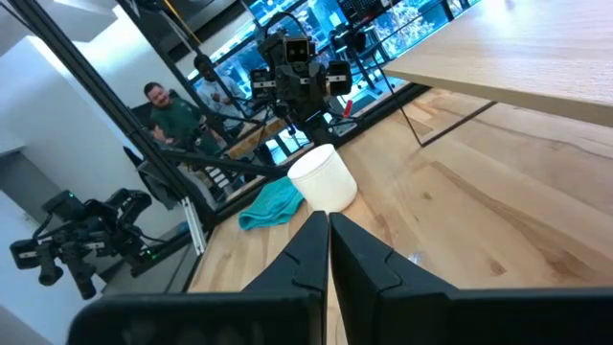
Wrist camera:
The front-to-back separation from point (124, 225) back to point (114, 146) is 114.2 inches.
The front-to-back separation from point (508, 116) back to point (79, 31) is 119.0 inches.
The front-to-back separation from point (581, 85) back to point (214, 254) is 19.9 inches.
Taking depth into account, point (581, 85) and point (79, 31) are 177.9 inches apart.
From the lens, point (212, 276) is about 22.7 inches away.
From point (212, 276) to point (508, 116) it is 21.8 inches.
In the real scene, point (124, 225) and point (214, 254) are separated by 12.6 inches, point to point.
